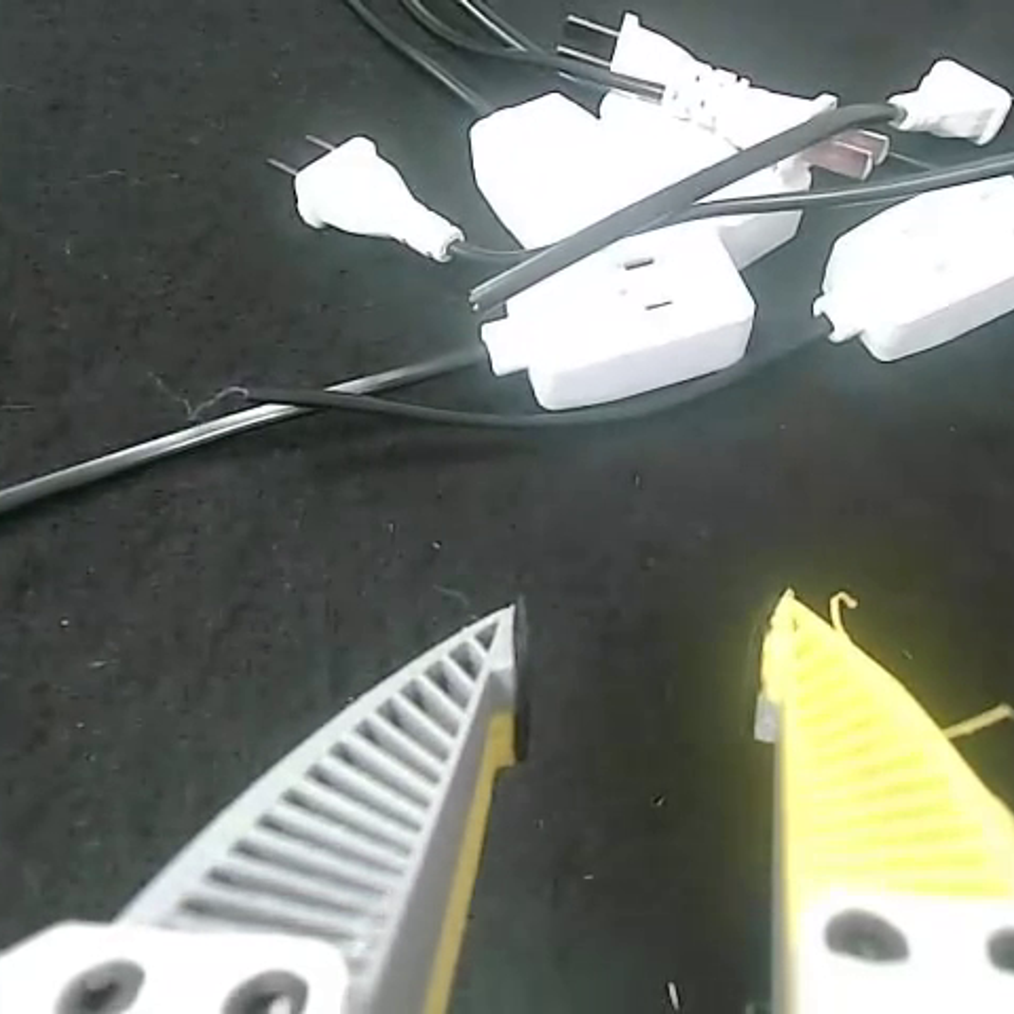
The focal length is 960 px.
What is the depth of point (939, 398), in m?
0.217
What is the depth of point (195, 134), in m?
0.245
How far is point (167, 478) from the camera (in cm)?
19.4
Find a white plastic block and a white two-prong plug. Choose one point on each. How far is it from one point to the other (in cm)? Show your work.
White plastic block: at (655, 311), depth ≈ 20.0 cm
White two-prong plug: at (351, 191), depth ≈ 22.3 cm
Gap in the image plane ≈ 7.6 cm
Depth gap = 22.3 − 20.0 = 2.3 cm
Total distance = √(gap in the image plane² + depth gap²) = √(7.6² + 2.3²) = 7.9 cm
